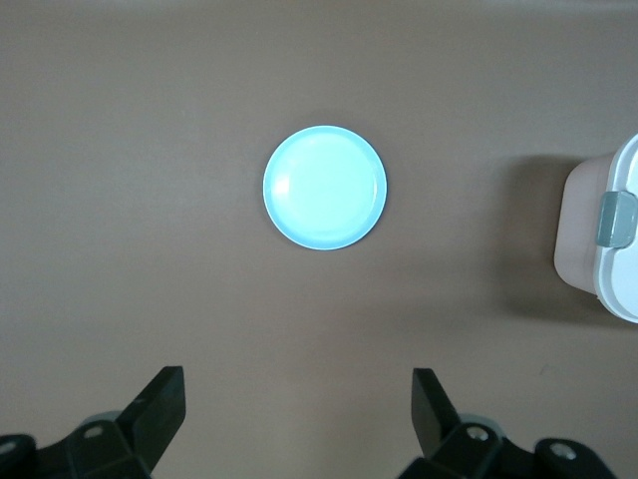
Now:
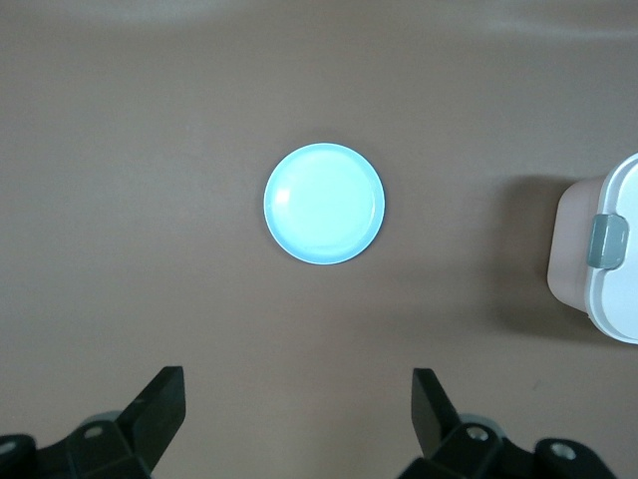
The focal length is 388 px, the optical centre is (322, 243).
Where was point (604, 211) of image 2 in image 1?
[614, 188]
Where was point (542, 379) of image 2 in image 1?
[550, 363]
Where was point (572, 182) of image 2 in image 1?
[580, 161]
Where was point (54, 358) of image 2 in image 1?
[55, 349]
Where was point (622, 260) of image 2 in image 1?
[633, 239]
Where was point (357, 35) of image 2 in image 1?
[356, 13]
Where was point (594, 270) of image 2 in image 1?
[603, 250]
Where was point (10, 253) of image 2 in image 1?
[8, 244]
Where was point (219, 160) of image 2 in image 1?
[217, 145]
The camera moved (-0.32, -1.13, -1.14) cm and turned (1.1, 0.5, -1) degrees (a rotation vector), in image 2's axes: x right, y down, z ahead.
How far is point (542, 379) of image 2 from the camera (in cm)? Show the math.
Match in image 1: (550, 363)
Lens distortion: small
Without the rotation = (550, 363) rotated by (-1.1, -0.5, 1) degrees = (545, 375)
Disparity in y = 375 − 379 = -4 px, too small to triangulate
Depth ≈ 63.0 cm
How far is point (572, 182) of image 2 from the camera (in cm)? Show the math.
Match in image 1: (580, 161)
Lens distortion: small
Without the rotation = (580, 161) rotated by (-1.1, -0.5, 1) degrees = (576, 174)
Disparity in y = 174 − 182 = -8 px, too small to triangulate
Depth ≈ 61.2 cm
